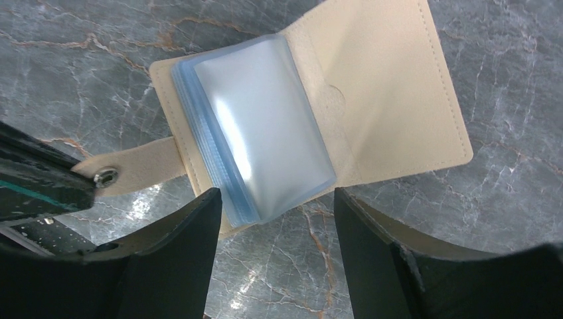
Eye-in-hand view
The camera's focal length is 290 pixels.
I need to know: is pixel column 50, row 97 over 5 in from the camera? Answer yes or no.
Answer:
yes
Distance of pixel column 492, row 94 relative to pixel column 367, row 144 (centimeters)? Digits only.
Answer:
10
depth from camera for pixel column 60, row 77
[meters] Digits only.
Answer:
0.18
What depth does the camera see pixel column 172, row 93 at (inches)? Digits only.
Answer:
6
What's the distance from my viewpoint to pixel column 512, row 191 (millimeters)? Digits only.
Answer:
187
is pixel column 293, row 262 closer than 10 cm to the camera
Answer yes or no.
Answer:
no
